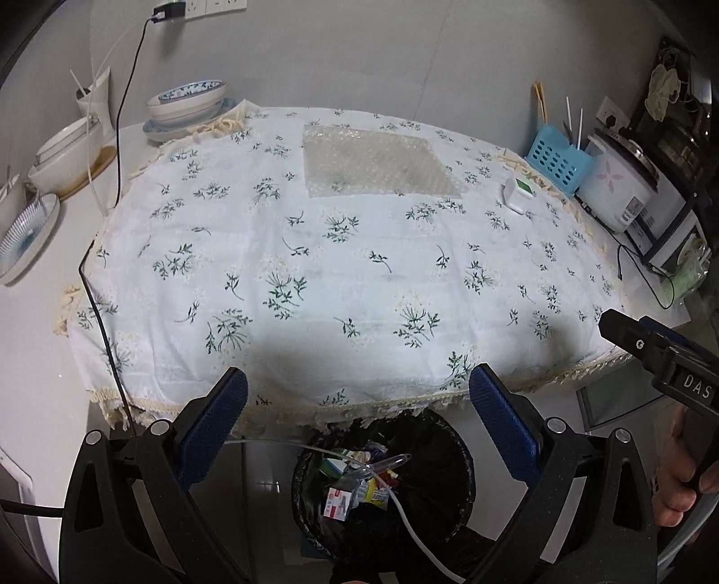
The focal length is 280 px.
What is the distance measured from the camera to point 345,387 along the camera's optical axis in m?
0.20

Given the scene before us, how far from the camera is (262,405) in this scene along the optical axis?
0.19m

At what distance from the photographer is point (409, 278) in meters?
0.26

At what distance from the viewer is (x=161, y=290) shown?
20.0cm

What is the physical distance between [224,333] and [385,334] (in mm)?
127

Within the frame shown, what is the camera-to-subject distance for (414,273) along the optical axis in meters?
0.27

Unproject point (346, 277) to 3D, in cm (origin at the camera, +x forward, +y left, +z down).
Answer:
(24.8, 1.0, -1.6)

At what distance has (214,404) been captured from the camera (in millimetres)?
77

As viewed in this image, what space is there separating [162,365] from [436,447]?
0.43m

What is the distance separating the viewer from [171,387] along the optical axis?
0.17 m

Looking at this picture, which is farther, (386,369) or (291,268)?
(291,268)

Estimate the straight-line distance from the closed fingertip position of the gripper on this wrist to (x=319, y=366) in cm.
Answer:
7.6

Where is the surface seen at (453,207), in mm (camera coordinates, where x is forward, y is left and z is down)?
(344, -128, -118)

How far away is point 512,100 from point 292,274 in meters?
0.66

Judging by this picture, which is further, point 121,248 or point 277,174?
point 277,174

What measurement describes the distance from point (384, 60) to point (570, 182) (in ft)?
1.61

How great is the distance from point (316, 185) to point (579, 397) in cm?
170.6

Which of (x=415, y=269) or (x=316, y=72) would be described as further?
(x=316, y=72)

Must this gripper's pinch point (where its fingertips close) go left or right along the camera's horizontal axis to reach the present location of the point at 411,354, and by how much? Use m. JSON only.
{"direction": "right", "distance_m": 0.043}

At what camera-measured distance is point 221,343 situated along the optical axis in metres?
0.19

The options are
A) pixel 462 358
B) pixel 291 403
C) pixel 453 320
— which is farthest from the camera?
pixel 453 320

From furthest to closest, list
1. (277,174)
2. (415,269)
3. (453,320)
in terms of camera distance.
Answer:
(277,174)
(415,269)
(453,320)

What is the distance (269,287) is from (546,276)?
0.34m

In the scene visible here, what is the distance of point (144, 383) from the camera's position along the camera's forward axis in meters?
0.16

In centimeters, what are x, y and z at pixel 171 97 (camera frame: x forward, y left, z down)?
(33.7, 35.9, -38.3)

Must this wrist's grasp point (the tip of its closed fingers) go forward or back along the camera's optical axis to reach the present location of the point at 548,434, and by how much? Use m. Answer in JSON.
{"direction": "back", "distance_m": 0.072}

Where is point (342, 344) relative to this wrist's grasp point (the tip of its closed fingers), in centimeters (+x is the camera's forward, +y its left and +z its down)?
(8.0, 1.2, 0.3)
